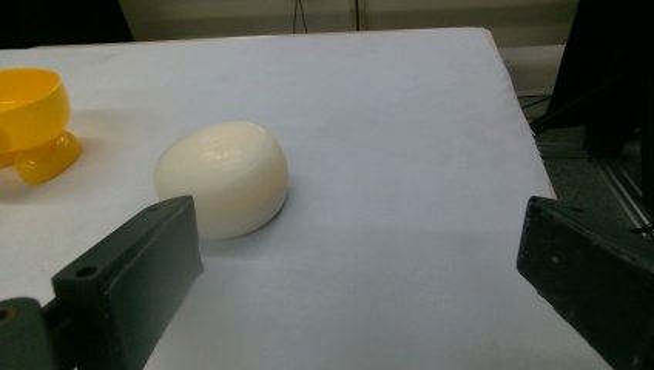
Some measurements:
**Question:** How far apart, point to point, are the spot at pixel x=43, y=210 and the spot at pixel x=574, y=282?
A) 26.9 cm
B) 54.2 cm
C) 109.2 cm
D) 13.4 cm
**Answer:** A

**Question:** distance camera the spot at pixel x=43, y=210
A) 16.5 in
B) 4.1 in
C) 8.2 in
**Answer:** C

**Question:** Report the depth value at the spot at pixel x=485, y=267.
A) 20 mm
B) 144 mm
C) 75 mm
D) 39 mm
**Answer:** B

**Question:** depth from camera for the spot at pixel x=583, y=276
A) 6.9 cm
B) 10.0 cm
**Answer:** A

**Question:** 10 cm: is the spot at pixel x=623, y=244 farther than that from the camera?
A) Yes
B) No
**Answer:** B

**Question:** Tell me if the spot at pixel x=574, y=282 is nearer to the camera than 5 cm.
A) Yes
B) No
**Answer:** B

